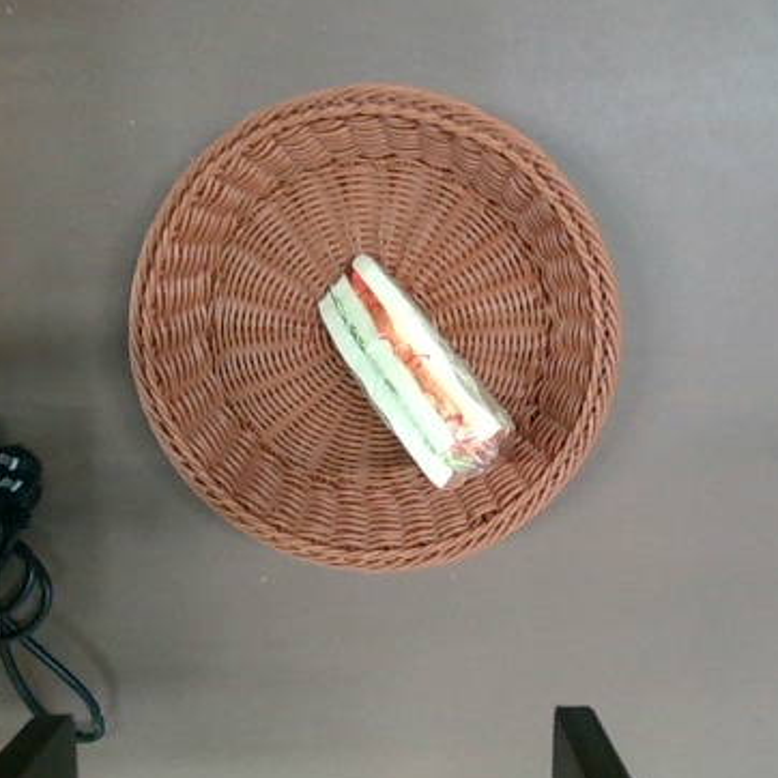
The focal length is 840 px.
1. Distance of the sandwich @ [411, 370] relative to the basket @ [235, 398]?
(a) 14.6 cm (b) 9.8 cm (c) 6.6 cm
a
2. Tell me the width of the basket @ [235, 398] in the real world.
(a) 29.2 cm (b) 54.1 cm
a
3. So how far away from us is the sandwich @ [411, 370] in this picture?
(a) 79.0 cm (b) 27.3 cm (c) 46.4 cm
c
